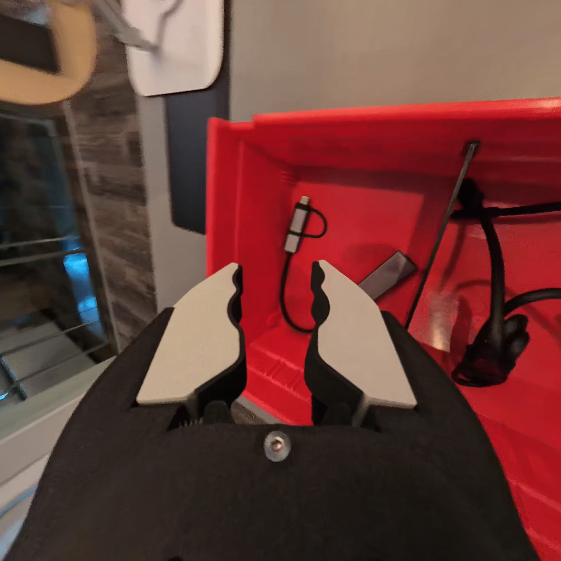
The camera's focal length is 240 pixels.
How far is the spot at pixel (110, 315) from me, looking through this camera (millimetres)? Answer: 2597 mm.
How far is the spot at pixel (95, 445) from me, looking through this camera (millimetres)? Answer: 52 mm.
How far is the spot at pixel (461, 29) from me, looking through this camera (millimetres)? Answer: 151 mm.
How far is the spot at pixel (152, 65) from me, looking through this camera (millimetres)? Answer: 294 mm.
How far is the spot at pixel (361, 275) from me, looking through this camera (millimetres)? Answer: 226 mm.
